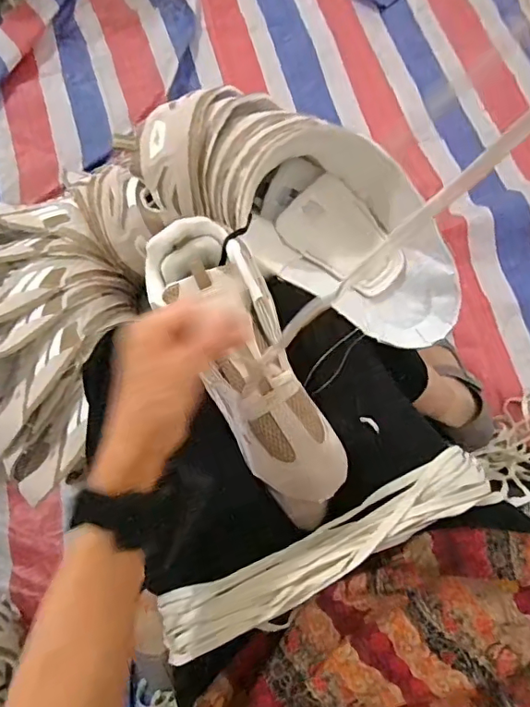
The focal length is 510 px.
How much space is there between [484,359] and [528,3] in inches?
30.52

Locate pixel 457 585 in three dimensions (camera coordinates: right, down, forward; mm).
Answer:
(111, 135, 296)

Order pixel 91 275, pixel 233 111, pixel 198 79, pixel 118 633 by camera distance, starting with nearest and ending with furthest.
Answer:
pixel 118 633 < pixel 233 111 < pixel 91 275 < pixel 198 79

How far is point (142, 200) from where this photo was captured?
0.56m

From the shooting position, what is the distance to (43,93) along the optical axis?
989mm

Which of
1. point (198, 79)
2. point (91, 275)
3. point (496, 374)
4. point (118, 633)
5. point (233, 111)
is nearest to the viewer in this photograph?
point (118, 633)

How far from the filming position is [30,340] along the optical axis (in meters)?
0.59

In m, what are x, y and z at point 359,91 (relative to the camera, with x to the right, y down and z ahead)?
(0.172, -0.482, 0.994)

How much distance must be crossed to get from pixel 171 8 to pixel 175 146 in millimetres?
758

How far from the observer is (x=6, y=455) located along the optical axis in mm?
601

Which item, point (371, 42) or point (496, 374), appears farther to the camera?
point (371, 42)

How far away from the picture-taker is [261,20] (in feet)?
3.53

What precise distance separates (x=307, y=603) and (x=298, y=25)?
1.08 meters

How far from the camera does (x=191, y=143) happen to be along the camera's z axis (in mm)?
513

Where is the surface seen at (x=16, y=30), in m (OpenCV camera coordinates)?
(-0.485, -0.620, 1.010)

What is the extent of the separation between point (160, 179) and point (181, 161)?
3.1cm

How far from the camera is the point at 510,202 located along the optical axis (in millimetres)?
891

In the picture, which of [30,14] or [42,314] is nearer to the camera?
[42,314]

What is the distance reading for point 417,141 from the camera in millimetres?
955

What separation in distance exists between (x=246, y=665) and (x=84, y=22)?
45.25 inches

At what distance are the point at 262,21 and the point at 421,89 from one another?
13.73 inches

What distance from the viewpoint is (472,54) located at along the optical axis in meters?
1.06

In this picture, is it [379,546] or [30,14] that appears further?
[30,14]
